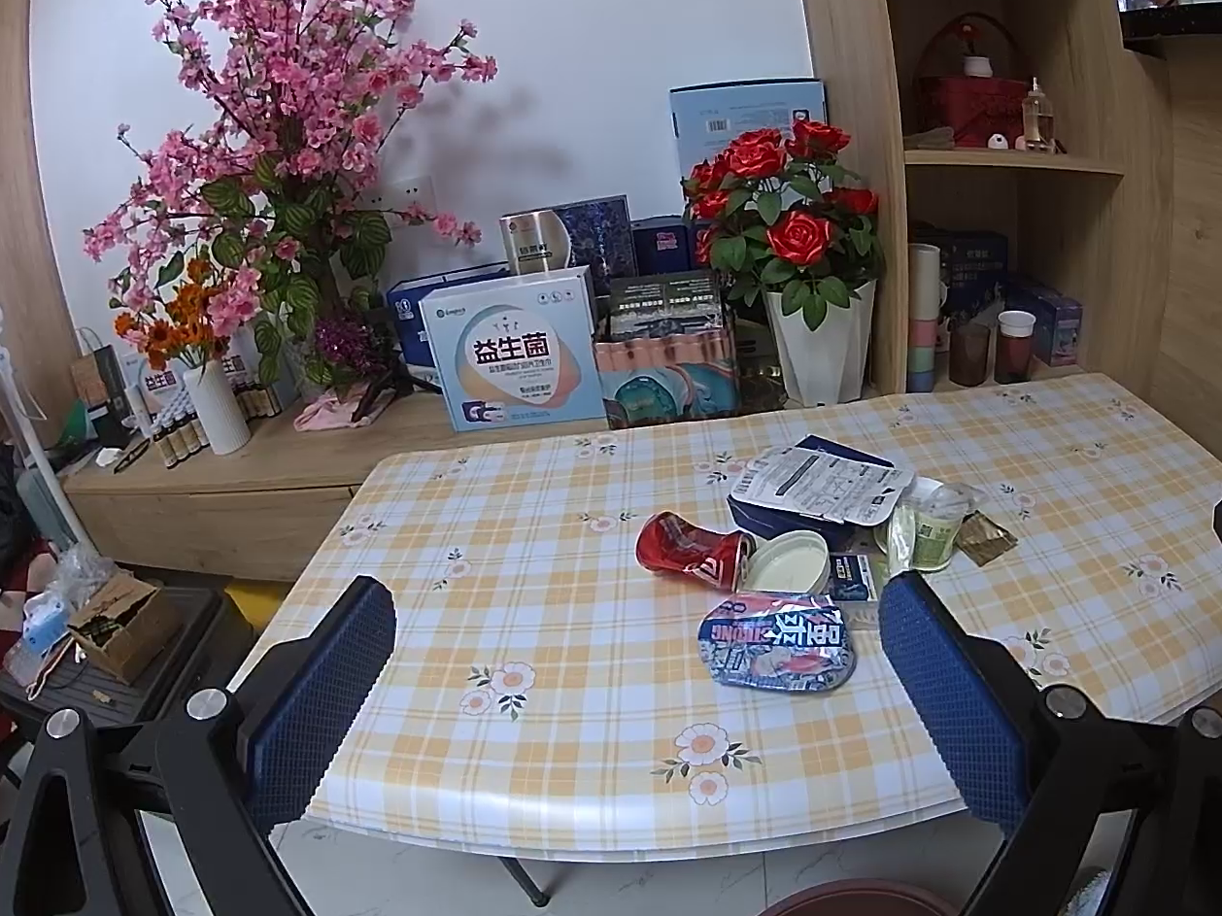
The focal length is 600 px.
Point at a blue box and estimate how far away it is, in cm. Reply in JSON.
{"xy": [708, 113], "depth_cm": 93.5}
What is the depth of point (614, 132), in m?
1.04
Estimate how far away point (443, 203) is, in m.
1.12
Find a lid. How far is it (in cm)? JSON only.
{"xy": [789, 564], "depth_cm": 52.3}
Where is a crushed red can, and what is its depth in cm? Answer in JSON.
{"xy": [670, 542], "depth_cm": 54.5}
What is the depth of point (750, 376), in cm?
101.9
